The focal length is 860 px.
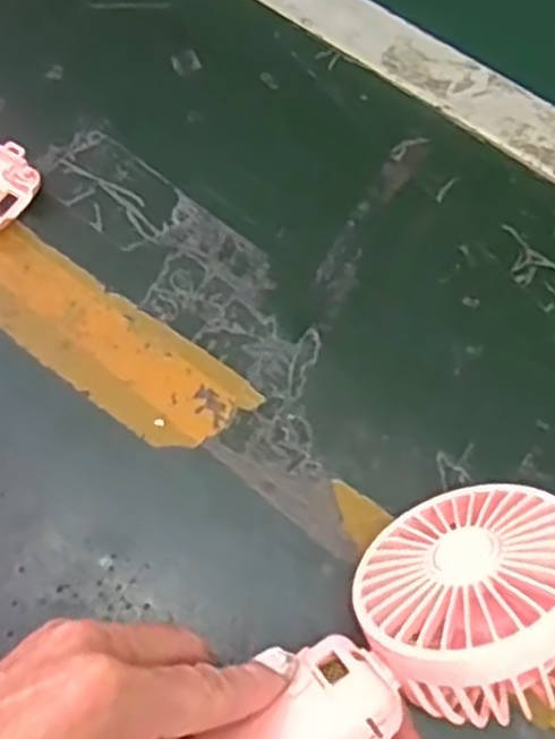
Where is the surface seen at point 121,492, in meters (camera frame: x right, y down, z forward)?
(-0.069, 0.054, 0.388)

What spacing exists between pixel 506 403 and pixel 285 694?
0.568 ft

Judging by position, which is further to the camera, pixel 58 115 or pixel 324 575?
pixel 58 115

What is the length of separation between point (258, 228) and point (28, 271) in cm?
11.6

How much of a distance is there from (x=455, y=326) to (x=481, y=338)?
14 mm

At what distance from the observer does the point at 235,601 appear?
1.222ft

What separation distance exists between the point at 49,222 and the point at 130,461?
13.2 cm

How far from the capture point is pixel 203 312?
41.8 cm

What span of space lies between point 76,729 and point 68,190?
271 mm

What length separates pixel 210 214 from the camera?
437 millimetres

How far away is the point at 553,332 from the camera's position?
16.59 inches

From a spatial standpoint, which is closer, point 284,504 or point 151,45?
point 284,504

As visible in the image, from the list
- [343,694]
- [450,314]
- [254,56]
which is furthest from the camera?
[254,56]

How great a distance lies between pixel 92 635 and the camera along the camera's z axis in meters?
0.28

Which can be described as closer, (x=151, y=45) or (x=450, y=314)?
(x=450, y=314)

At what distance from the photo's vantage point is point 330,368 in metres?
0.41

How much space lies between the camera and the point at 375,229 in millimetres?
437

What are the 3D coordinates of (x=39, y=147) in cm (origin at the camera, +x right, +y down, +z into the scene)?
(-12.5, -11.6, 43.9)

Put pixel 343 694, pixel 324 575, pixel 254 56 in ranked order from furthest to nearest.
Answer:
pixel 254 56
pixel 324 575
pixel 343 694

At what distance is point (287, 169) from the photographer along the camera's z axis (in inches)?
17.66

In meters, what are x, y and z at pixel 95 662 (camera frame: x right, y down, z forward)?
(-0.054, 0.085, 0.263)

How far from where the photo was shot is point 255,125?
0.46m

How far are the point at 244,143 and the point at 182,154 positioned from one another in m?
0.03
